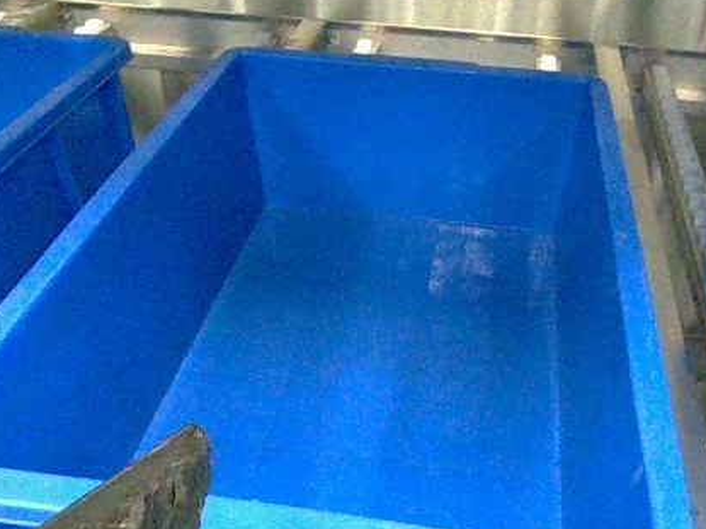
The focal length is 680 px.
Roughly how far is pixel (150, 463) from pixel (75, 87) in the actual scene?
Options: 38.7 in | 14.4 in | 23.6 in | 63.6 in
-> 23.6 in
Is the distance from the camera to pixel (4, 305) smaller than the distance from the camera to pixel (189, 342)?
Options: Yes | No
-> Yes
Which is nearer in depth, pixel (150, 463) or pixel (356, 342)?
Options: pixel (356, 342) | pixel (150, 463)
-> pixel (150, 463)
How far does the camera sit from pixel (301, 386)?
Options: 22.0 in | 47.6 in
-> 22.0 in
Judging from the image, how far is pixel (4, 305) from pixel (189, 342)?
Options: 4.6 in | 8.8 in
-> 8.8 in
